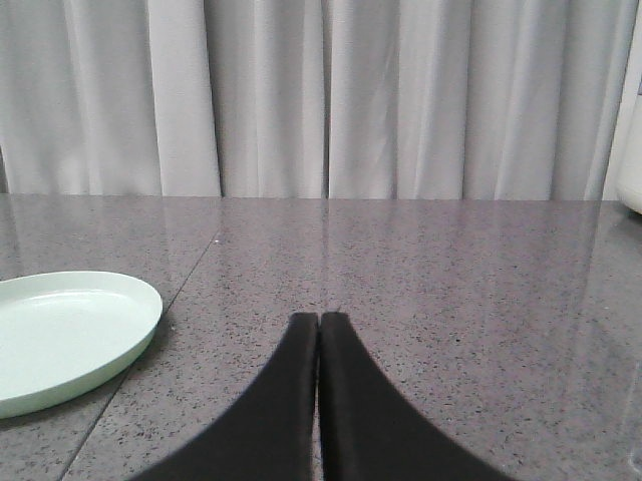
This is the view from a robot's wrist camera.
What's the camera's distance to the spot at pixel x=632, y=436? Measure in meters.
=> 0.281 meters.
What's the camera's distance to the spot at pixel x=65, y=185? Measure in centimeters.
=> 79.8 centimeters.
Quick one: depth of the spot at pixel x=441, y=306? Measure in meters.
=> 0.428 meters.
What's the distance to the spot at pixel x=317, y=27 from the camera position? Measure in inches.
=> 28.7 inches.
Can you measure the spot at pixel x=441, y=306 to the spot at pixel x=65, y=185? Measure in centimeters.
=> 64.6 centimeters.
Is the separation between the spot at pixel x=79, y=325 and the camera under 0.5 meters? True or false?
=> True.
